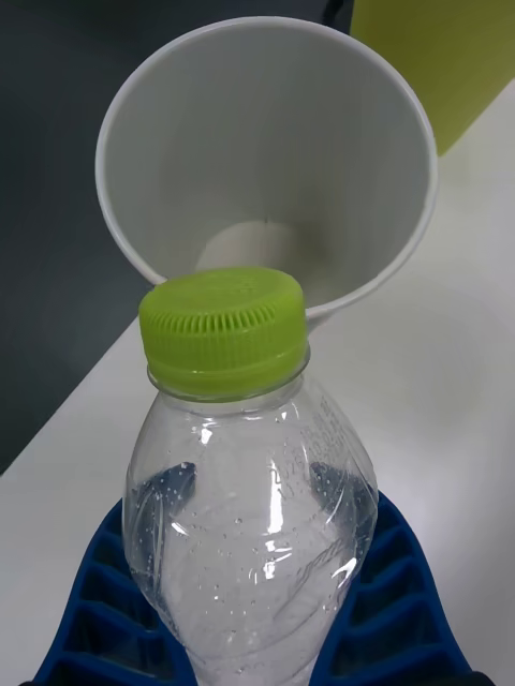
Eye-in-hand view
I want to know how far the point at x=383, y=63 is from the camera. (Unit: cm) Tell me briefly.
Roughly 26.7 centimeters from the viewpoint.
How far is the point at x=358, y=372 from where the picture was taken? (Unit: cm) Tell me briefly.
Looks like 46.0 centimeters.
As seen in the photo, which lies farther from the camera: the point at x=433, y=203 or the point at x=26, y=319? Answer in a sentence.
The point at x=26, y=319 is further away.
